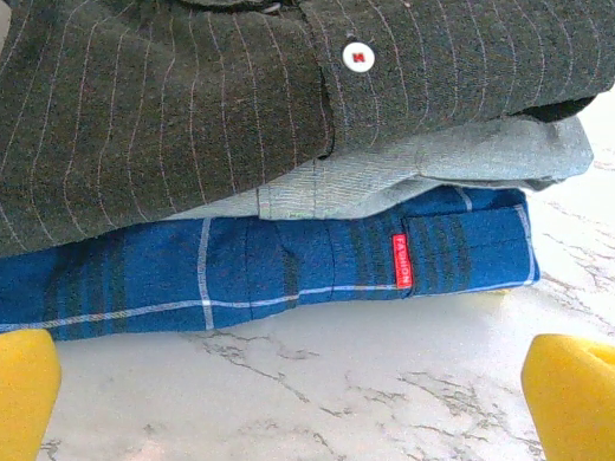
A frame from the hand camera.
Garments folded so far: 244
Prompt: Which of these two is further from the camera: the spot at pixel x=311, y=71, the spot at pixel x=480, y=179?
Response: The spot at pixel x=480, y=179.

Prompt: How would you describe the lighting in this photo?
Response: Bright, with some overexposed areas

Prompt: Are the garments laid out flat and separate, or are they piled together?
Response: The garments are piled on top of one another.

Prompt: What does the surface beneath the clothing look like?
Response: White with grey marble-like veining

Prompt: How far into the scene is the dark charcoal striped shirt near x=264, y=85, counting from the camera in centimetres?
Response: 16.4 centimetres.

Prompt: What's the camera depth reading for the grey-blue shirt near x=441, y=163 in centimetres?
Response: 20.5 centimetres.

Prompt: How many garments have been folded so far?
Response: 244 garments

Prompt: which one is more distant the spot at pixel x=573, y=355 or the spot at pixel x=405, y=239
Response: The spot at pixel x=405, y=239.

